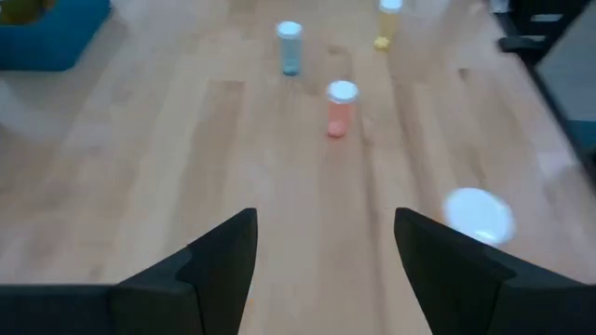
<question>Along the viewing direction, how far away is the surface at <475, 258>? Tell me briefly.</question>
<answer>Looks like 6.8 cm.</answer>
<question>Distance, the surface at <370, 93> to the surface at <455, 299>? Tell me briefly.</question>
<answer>Roughly 33.2 cm in a straight line.</answer>
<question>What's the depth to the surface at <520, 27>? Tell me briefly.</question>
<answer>Roughly 59.5 cm from the viewpoint.</answer>
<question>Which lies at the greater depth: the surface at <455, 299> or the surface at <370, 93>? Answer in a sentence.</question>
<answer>The surface at <370, 93> sits farther back.</answer>
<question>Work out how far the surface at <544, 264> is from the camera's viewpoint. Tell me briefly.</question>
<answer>Estimated at 26.0 cm.</answer>
